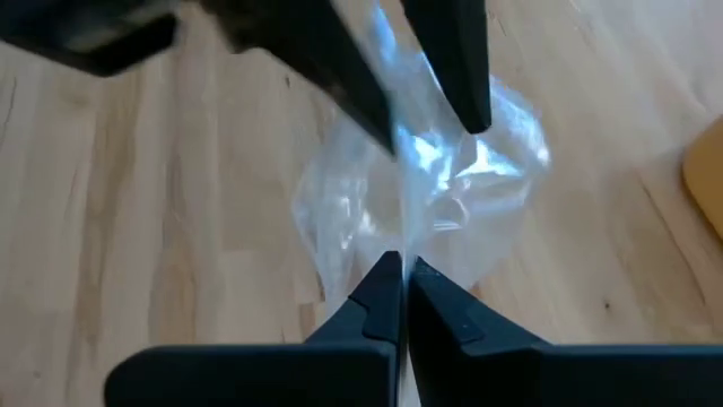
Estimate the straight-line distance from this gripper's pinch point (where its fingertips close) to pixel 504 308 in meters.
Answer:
0.15

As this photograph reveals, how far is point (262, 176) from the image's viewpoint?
26.0 cm

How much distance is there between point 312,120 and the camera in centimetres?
27.9

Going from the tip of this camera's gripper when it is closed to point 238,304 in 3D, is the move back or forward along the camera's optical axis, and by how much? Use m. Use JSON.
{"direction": "forward", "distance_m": 0.117}

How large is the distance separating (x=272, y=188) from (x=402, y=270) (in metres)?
0.18

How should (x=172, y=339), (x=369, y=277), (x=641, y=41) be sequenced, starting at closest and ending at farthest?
(x=369, y=277)
(x=172, y=339)
(x=641, y=41)

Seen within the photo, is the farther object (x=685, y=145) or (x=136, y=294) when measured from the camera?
(x=685, y=145)

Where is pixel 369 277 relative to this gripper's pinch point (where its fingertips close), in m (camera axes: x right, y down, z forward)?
(-0.010, -0.001, -0.022)

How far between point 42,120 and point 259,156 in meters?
0.17

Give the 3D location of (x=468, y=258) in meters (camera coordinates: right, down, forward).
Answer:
(0.066, 0.035, 0.241)

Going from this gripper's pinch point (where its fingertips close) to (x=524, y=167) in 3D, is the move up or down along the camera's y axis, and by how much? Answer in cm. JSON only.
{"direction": "up", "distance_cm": 4.7}

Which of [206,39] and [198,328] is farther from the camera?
[206,39]

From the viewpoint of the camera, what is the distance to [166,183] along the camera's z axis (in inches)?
10.03

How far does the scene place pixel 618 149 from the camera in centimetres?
28.1

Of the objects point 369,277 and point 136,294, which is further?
point 136,294

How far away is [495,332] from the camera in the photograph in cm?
6.2

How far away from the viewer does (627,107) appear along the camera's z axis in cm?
29.7

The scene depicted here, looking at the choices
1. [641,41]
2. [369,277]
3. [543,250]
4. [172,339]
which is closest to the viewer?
[369,277]

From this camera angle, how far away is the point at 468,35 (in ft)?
0.36

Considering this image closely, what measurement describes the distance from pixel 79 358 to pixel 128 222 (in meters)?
0.09

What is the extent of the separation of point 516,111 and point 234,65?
0.23m

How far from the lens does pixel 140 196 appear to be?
0.25 metres

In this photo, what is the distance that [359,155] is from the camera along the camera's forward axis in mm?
265

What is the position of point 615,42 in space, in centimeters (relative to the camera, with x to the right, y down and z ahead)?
(22.1, -14.6, 32.3)

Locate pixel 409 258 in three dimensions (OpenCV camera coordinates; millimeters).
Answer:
(11, 14, 100)

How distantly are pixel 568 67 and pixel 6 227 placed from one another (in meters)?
0.44

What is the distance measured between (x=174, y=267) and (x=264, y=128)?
116mm
